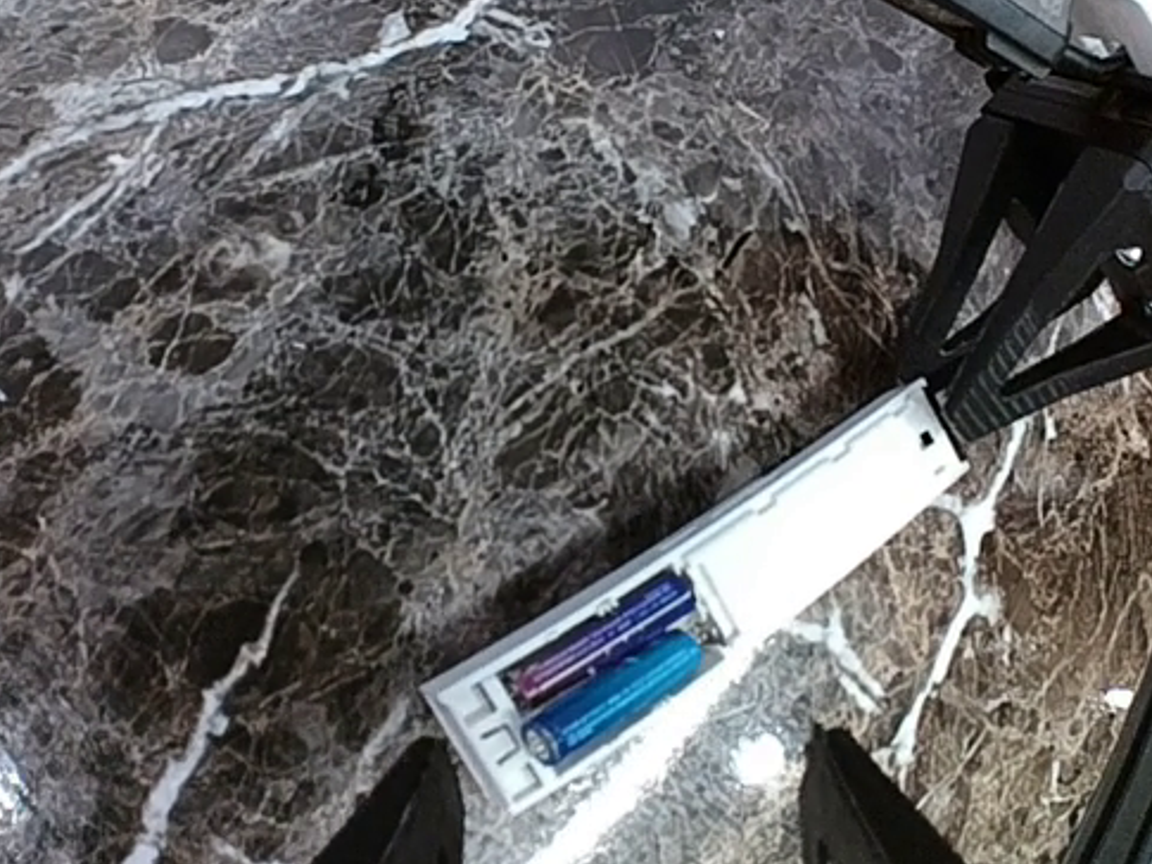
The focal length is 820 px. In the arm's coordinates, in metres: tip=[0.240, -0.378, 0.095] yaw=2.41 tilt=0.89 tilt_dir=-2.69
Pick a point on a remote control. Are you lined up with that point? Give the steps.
Remote control: at (825, 516)
Spot straight below the gripper: (504, 731)
Gap right in the picture ≈ 0.075 m
Gap up in the picture ≈ 0.046 m
Picture right, in the arm's axes = (cos(yaw), sin(yaw)) = (cos(2.41), sin(2.41)) = (-0.744, 0.668)
Picture up, in the arm's axes = (-sin(yaw), cos(yaw)) = (-0.668, -0.744)
Move = gap right × picture right + gap up × picture up = 0.075 × (-0.744, 0.668) + 0.046 × (-0.668, -0.744) = (-0.087, 0.016) m
Target = tip + move = (0.240, -0.378) + (-0.087, 0.016) = (0.153, -0.362) m
Length of the move = √((-0.087)² + 0.016²) = 0.088 m
Lined up (within 0.02 m)? 0.088 ≥ 0.02, so no
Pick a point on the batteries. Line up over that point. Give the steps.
Batteries: at (611, 665)
Spot straight below the gripper: (504, 731)
Gap right in the picture ≈ 0.021 m
Gap up in the picture ≈ 0.013 m
Picture right, in the arm's axes = (cos(yaw), sin(yaw)) = (cos(2.41), sin(2.41)) = (-0.744, 0.668)
Picture up, in the arm's axes = (-sin(yaw), cos(yaw)) = (-0.668, -0.744)
Move = gap right × picture right + gap up × picture up = 0.021 × (-0.744, 0.668) + 0.013 × (-0.668, -0.744) = (-0.024, 0.004) m
Target = tip + move = (0.240, -0.378) + (-0.024, 0.004) = (0.216, -0.374) m
Length of the move = √((-0.024)² + 0.004²) = 0.024 m
Lined up before the move (within 0.02 m)? 0.024 ≥ 0.02, so no
